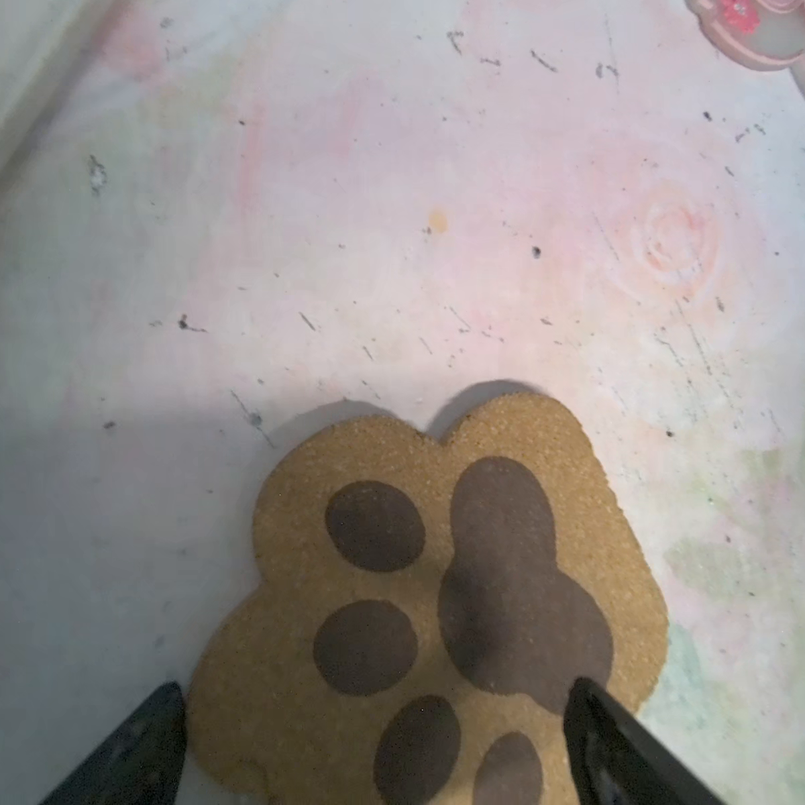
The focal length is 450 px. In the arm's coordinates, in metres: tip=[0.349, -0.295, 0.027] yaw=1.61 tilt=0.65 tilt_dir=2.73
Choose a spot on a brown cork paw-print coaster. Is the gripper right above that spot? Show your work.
Brown cork paw-print coaster: at (444, 599)
Where the gripper would land: (368, 673)
Error right in the image ≈ 0.019 m
Error up in the image ≈ 0.013 m
Image right, in the arm's axes = (cos(yaw), sin(yaw)) = (cos(1.61), sin(1.61)) = (-0.039, 0.999)
Image up, in the arm's axes = (-sin(yaw), cos(yaw)) = (-0.999, -0.039)
Move = error right × image right + error up × image up = 0.019 × (-0.039, 0.999) + 0.013 × (-0.999, -0.039) = (-0.014, 0.018) m
Target = tip + move = (0.349, -0.295) + (-0.014, 0.018) = (0.335, -0.277) m
Distance to move = √((-0.014)² + 0.018²) = 0.023 m
Lined up (within 0.02 m)? 0.023 ≥ 0.02, so no
